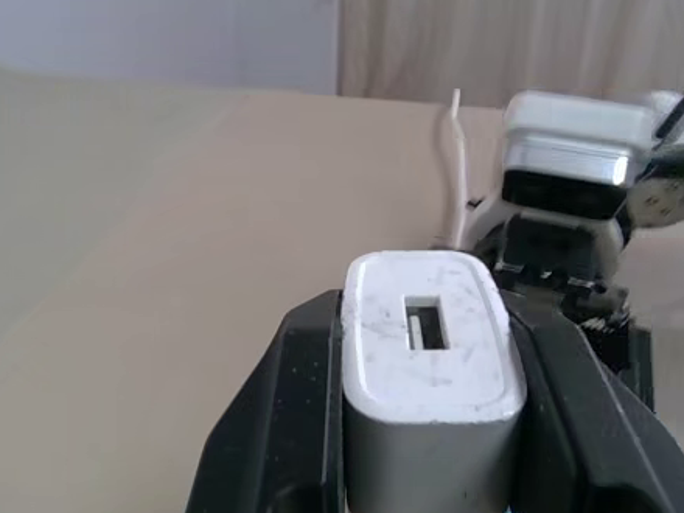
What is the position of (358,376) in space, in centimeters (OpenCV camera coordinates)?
(0.2, 1.4, 7.3)

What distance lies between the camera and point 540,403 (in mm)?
67

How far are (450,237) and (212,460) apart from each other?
14.05 inches

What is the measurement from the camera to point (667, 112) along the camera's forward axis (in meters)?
0.29

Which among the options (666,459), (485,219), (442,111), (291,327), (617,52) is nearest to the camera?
(666,459)

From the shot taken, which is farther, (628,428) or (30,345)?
(30,345)

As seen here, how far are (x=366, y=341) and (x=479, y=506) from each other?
0.081ft

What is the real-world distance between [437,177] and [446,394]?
43.3cm

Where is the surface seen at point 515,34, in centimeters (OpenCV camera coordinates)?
(34.9, -44.6, 122.9)

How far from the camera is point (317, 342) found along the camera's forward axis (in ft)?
0.26

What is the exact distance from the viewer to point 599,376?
6.9cm

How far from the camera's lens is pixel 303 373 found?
0.07 m

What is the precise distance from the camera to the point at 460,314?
8.3 centimetres

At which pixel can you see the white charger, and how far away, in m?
(426, 401), 0.070 m

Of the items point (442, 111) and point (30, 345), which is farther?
point (442, 111)

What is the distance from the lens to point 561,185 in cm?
20.4

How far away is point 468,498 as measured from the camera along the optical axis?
74 millimetres

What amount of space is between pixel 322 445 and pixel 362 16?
1.30m
